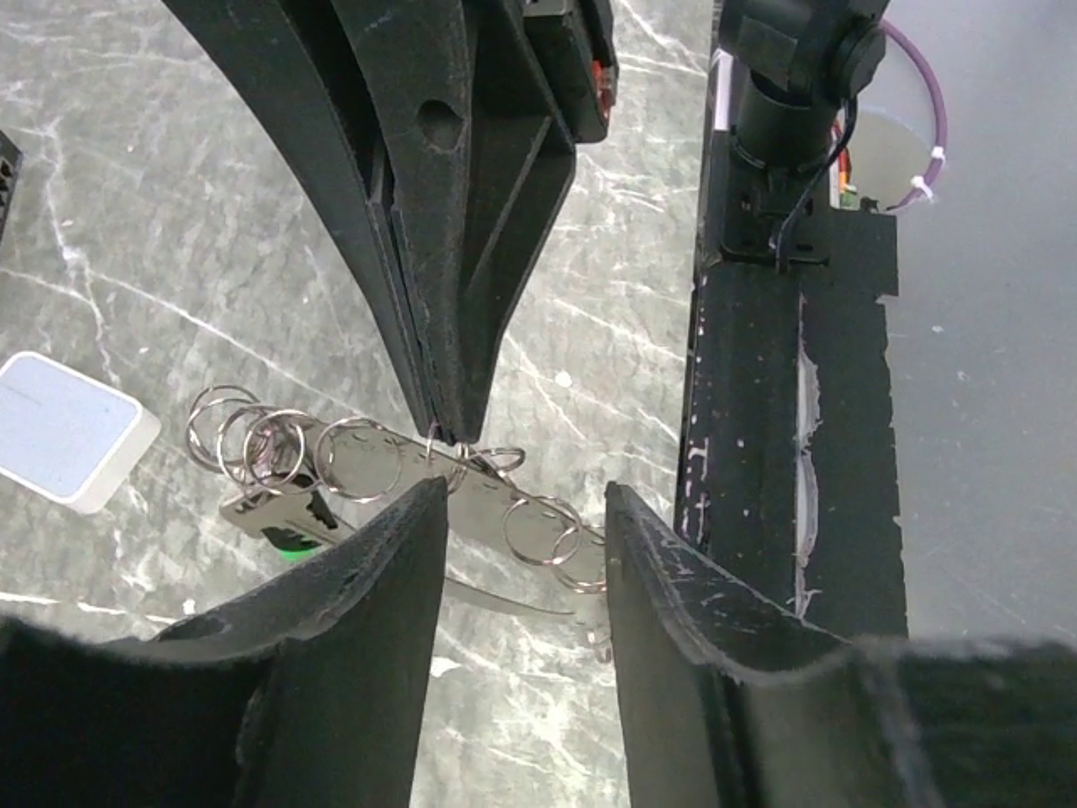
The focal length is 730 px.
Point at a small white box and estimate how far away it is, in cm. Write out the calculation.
Pixel: (49, 428)
Endpoints: (24, 485), (81, 375)
Apparent size = sqrt((81 - 24)^2 + (485 - 375)^2) = 124 px
Actual size: about 7.0 cm
Distance = focal length * actual size / apparent size = 730 * 7.0 / 124 = 41.2 cm
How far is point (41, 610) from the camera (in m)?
0.394
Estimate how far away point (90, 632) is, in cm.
38.7
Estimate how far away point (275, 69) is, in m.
0.125
